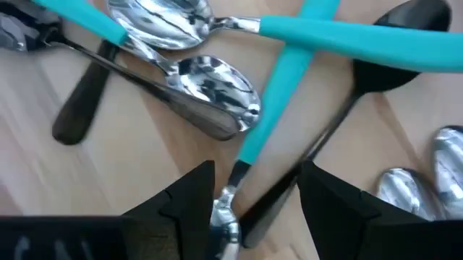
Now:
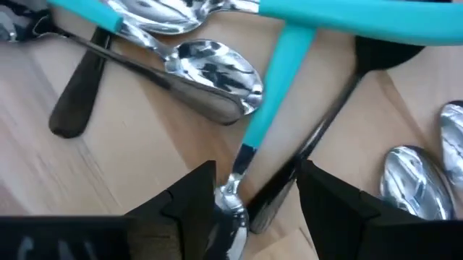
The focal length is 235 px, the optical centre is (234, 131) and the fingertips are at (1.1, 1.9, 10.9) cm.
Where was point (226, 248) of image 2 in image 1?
out of view
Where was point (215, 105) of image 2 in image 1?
[213, 120]
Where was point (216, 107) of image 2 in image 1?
[214, 122]
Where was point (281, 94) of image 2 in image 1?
[277, 112]
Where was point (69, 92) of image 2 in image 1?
[73, 101]
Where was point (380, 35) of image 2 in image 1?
[377, 60]
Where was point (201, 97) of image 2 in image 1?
[200, 111]
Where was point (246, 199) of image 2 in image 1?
[239, 213]
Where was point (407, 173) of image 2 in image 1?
[401, 195]
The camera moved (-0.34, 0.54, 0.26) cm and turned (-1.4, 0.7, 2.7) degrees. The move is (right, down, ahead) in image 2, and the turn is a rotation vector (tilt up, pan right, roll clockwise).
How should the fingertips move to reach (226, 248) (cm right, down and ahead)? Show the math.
In image 1: out of view, so can't triangulate
Depth by eye ≈ 12.6 cm
Right of the camera = (x - centre x) × depth / focal length = (226 - 234) × 12.6 / 235 = -0.4 cm
Down from the camera = (y - centre y) × depth / focal length = (248 - 131) × 12.6 / 235 = 6.3 cm
Offset = (right, down, depth) - fingertips = (-0.4, 6.3, 12.6) - (1.1, 1.9, 10.9) = (-1.5, 4.4, 1.7) cm
Would closing now pinch that exact spot? no
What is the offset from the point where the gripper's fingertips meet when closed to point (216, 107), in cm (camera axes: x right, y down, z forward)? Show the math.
In image 1: (214, 122)
Lens distortion: small
Without the rotation = (214, 122) rotated by (1.4, -0.7, -2.7) degrees = (211, 117)
Disparity in y = 117 - 107 = 10 px
Pixels from centre = 117 - 131 = -14 px
Depth = (focal length × move down - pixels from centre × move ahead) / disparity = (235 × 0.54 - (-14) × 0.26) / 10 = (126.9 - (-3.64)) / 10 = 130.54 / 10 = 13.1 cm
Right of the camera = (x - centre x) × depth / focal length = (216 - 234) × 13.1 / 235 = -1.0 cm
Down from the camera = (y - centre y) × depth / focal length = (107 - 131) × 13.1 / 235 = -1.3 cm
Offset = (right, down, depth) - fingertips = (-1.0, -1.3, 13.1) - (1.1, 1.9, 10.9) = (-2.1, -3.2, 2.2) cm
Would closing now pinch that exact spot? no
